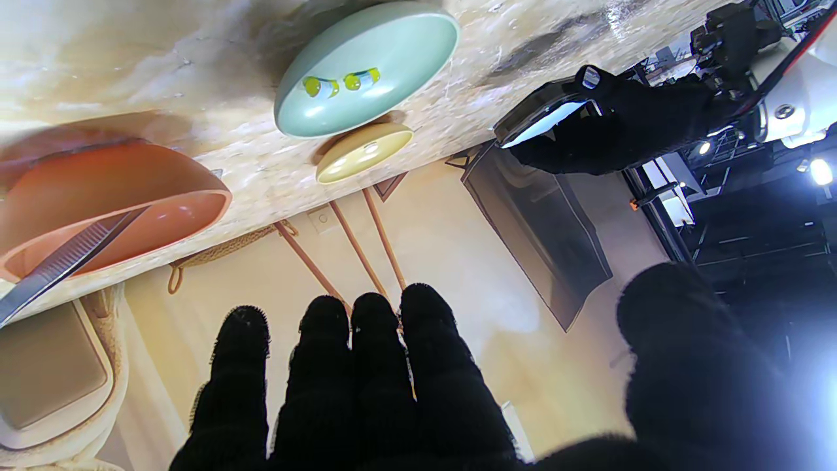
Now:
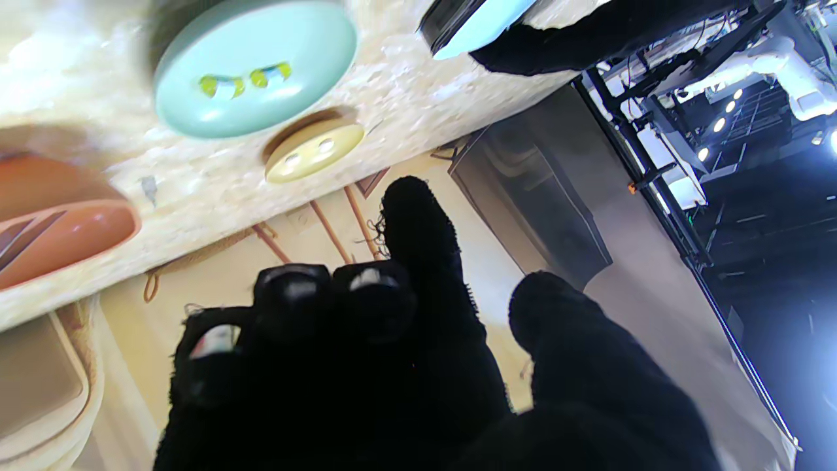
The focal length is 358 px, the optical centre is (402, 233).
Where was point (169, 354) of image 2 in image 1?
[192, 347]
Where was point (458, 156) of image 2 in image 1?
[470, 165]
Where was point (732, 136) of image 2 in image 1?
[717, 159]
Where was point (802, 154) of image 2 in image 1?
[784, 179]
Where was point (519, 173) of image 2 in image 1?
[527, 184]
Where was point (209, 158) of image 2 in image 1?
[274, 154]
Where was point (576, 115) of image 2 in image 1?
hidden
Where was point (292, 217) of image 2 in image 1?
[313, 216]
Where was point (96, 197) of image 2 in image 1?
[212, 187]
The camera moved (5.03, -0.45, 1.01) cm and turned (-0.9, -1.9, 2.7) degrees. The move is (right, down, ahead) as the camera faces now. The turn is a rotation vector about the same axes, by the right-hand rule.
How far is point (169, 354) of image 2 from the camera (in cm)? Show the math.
Match in image 1: (192, 347)
Lens distortion: small
Without the rotation = (192, 347) rotated by (0.9, 1.9, -2.7) degrees = (214, 348)
Shift in x = 214 − 169 = 45 px
Pixels from centre = 214 − 402 = -188 px
Depth = (focal length × move right − pixels from centre × move ahead) ÷ shift = (358 × 5.03 − (-188) × 1.01) ÷ 45 = (1800.74 − (-189.88)) ÷ 45 = 1990.62 ÷ 45 = 44.2 cm
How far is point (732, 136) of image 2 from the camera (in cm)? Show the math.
Match in image 1: (717, 159)
Lens distortion: small
Without the rotation = (717, 159) rotated by (0.9, 1.9, -2.7) degrees = (736, 135)
Shift in x = 736 − 732 = 4 px, too small to triangulate
Depth by eye ≈ 352.1 cm
